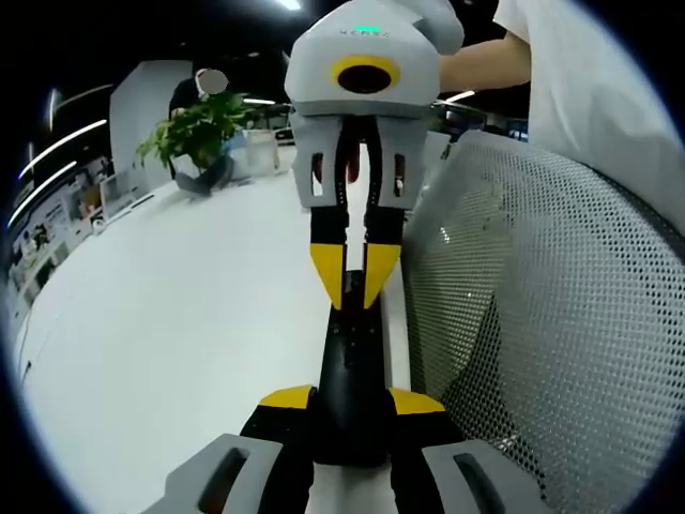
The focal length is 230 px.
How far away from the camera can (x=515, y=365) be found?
0.359 ft

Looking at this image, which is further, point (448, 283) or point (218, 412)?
point (448, 283)

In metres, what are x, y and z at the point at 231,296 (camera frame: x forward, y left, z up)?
(0.190, 0.116, -0.018)

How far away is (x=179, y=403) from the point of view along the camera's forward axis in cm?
10.3

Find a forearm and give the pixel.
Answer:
(483, 66)

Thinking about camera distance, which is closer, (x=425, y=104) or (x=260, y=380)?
(x=425, y=104)

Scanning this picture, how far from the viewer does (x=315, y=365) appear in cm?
14.1

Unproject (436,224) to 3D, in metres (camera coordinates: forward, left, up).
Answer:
(0.225, -0.086, 0.056)

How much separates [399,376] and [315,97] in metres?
0.170

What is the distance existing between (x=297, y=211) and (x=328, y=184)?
241mm

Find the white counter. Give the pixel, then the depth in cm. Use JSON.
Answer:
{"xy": [171, 321], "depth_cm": 15.9}

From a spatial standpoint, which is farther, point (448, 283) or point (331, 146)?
point (448, 283)

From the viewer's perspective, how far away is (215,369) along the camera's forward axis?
130 mm

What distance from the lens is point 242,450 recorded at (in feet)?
0.166

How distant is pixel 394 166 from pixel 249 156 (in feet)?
1.874

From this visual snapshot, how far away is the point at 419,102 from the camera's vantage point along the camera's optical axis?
8.9 centimetres

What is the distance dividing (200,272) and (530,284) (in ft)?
1.019

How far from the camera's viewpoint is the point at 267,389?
0.124 meters

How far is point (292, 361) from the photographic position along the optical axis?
14.3cm
